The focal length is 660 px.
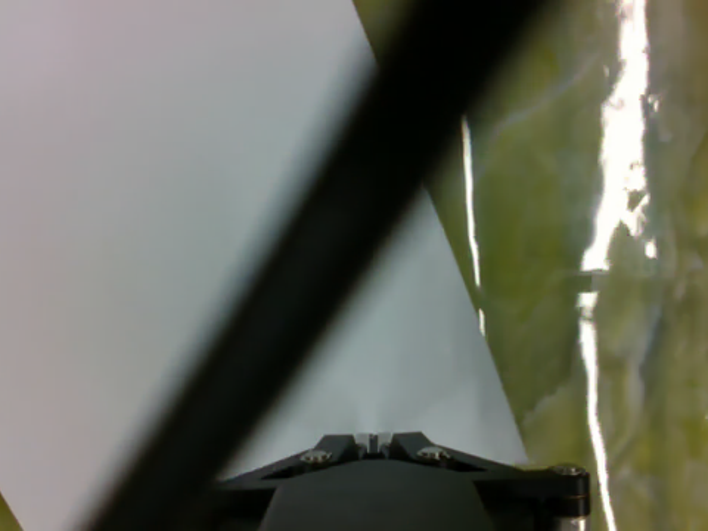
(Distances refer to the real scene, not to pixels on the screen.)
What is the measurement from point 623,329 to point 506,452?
0.08 m

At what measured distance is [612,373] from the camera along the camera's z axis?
1.025ft

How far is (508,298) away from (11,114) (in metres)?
0.21

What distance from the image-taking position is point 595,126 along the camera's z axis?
0.952 feet

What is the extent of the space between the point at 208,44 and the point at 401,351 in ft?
0.49

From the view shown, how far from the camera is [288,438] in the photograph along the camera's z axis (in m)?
0.29

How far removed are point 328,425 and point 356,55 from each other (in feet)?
0.52

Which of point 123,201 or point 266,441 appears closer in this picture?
point 123,201

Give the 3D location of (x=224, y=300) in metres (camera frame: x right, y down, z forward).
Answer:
(-0.054, 0.015, 0.280)

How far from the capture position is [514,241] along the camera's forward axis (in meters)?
0.29

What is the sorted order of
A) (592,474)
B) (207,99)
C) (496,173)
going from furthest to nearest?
(592,474)
(496,173)
(207,99)

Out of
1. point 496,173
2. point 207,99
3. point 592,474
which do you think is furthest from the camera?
point 592,474

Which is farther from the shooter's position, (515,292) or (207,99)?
(515,292)

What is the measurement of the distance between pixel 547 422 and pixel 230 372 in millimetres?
149

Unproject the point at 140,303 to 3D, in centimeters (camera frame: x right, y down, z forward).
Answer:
(-8.7, 1.5, 27.7)

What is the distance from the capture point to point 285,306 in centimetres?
28.4

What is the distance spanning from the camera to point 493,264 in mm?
293

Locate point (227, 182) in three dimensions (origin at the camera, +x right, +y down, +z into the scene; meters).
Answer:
(-0.051, -0.034, 0.272)

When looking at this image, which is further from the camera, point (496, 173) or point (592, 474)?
point (592, 474)

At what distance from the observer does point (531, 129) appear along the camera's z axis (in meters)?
0.29

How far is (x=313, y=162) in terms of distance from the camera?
10.82 inches

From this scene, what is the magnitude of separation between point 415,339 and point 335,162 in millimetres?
85

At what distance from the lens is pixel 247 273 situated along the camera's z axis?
28.0 cm
